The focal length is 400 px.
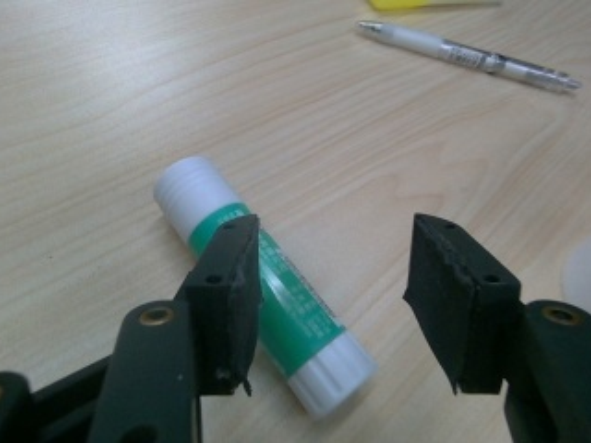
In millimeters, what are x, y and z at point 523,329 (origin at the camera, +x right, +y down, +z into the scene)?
(39, 18, 68)

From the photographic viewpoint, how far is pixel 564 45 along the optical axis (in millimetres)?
293

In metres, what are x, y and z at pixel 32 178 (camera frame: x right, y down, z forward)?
(-0.105, -0.017, 0.158)

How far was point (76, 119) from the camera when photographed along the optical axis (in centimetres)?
17.8

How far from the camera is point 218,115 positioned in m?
0.194

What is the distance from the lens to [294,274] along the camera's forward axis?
5.08 inches

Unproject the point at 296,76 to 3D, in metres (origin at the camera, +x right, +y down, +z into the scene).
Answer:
(0.001, -0.080, 0.220)

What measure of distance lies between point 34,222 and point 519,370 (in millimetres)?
160

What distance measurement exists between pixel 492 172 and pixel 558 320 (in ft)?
0.517

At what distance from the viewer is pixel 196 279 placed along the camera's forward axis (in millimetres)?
73

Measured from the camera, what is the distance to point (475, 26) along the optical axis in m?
0.285

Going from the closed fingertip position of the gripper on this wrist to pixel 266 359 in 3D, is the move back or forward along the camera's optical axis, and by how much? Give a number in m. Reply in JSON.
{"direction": "forward", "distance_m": 0.024}

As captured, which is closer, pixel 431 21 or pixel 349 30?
pixel 349 30

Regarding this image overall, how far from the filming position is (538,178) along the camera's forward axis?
21.0 cm

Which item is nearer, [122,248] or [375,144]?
[122,248]

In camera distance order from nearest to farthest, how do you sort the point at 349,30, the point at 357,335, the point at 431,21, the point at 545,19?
the point at 357,335 < the point at 349,30 < the point at 431,21 < the point at 545,19

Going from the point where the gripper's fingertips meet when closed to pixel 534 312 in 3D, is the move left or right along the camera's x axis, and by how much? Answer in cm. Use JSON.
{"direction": "right", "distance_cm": 3.0}

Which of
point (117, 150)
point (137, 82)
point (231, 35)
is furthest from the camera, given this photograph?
point (231, 35)

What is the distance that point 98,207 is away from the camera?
0.513 feet

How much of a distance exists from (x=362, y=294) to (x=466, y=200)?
7.7 cm

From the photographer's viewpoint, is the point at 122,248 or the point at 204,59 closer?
the point at 122,248

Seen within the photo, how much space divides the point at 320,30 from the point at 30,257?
202mm

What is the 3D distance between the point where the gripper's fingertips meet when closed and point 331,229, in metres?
0.058

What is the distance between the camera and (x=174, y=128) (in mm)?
185

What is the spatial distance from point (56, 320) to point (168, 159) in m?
0.078

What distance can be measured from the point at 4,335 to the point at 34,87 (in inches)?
4.61

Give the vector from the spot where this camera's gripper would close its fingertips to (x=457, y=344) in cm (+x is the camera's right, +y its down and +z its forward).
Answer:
(2.1, 1.7, -3.5)
